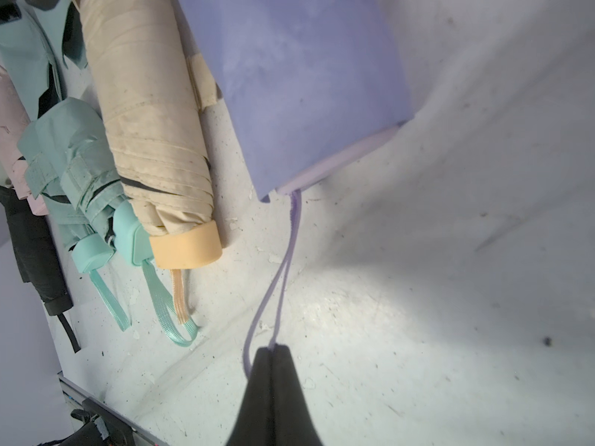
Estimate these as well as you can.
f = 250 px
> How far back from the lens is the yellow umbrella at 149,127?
130 millimeters.
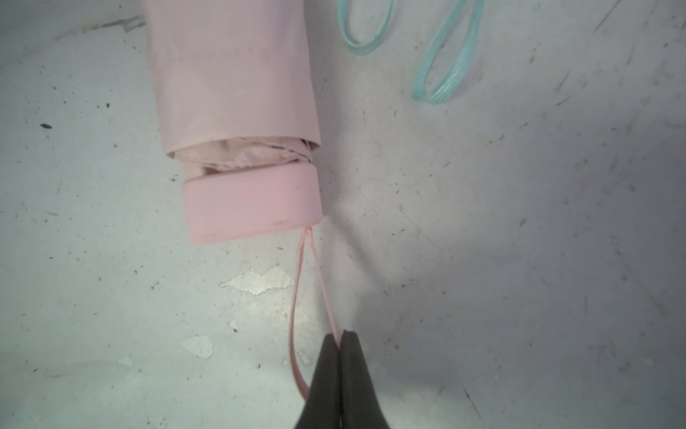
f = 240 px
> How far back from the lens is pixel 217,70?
84 millimeters.
